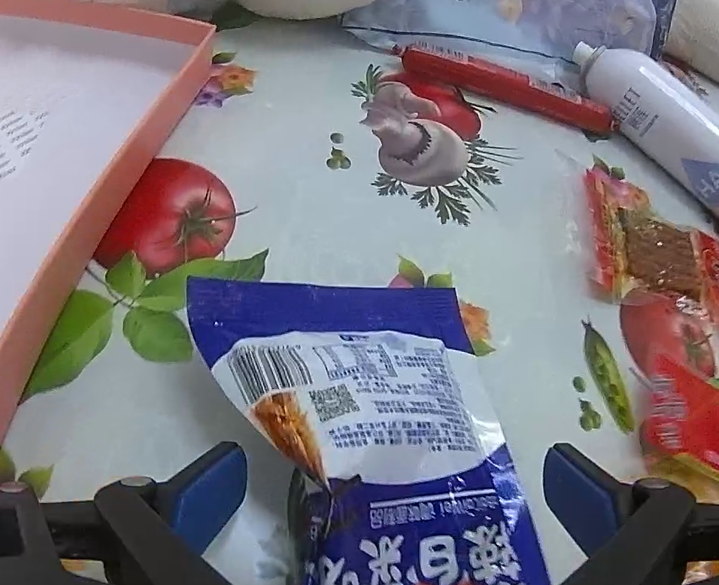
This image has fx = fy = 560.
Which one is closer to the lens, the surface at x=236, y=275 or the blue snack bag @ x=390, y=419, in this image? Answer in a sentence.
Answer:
It's the blue snack bag @ x=390, y=419.
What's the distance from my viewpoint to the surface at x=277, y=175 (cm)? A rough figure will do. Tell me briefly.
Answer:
Around 26 cm.
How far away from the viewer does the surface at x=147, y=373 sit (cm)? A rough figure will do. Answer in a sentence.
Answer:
Its depth is about 19 cm.
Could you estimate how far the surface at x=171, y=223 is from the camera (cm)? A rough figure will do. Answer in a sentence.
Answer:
The surface at x=171, y=223 sits about 23 cm away.
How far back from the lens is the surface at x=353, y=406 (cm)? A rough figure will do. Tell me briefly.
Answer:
Maybe 17 cm.
